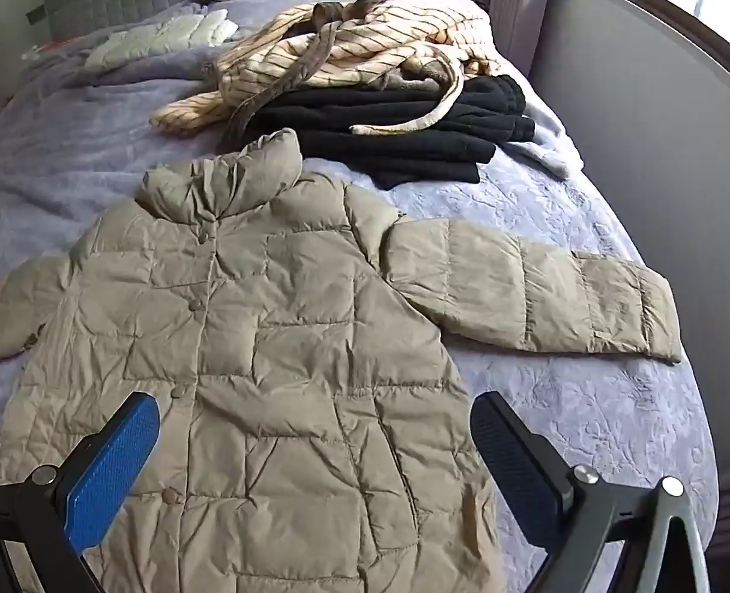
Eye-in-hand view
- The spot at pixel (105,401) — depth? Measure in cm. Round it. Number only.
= 25
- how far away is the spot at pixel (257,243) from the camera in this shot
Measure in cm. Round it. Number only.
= 37
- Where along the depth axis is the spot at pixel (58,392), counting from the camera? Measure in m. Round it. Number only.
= 0.24
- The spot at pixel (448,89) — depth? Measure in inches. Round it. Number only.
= 19
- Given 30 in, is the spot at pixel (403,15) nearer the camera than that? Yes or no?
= Yes
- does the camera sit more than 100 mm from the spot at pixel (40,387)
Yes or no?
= Yes
